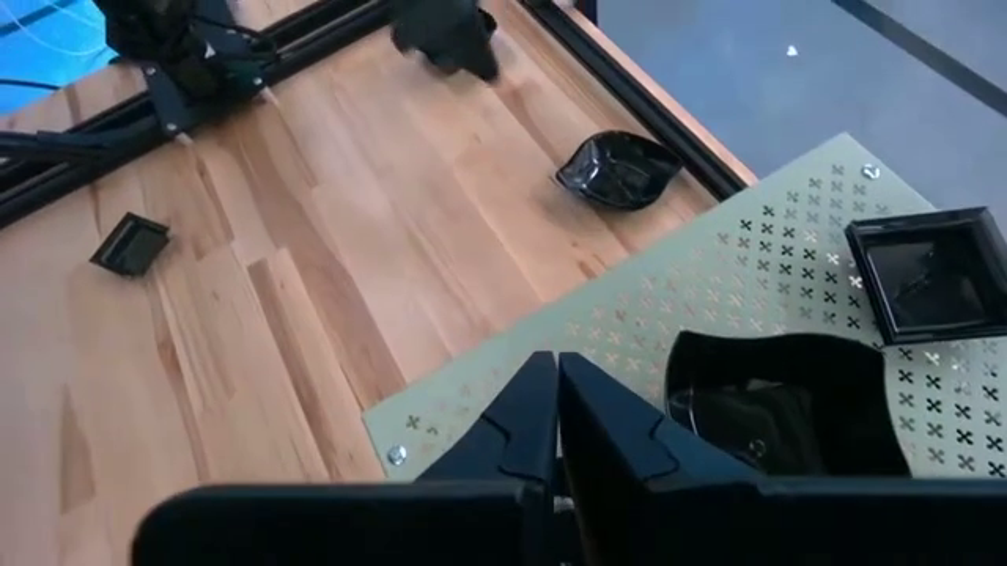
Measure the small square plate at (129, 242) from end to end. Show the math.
Actual size ≈ 6.2 cm
Opposite edges: (113, 272), (151, 220)
Size in pixels = √((151 − 113)² + (272 − 220)²) = 64 px
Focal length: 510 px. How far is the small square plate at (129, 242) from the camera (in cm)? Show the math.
Distance from the camera = focal length × actual size ÷ size in pixels = 510 × 6.2 ÷ 64 = 49.4 cm
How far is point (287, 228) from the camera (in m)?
0.512
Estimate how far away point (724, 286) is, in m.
0.265
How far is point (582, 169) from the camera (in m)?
0.468
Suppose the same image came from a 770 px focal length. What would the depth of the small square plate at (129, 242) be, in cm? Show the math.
Distance from the camera = focal length × actual size ÷ size in pixels = 770 × 6.2 ÷ 64 = 74.6 cm
